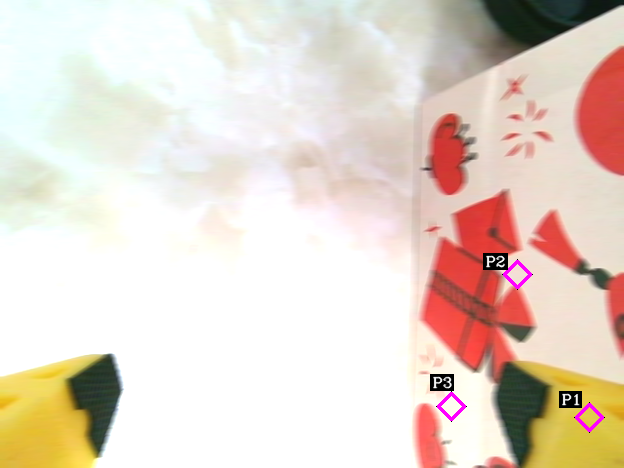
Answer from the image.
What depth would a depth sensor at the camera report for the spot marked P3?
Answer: 17.4 cm
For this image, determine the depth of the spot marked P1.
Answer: 6.6 cm
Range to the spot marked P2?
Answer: 14.1 cm
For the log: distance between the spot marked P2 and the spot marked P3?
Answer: 7.3 cm
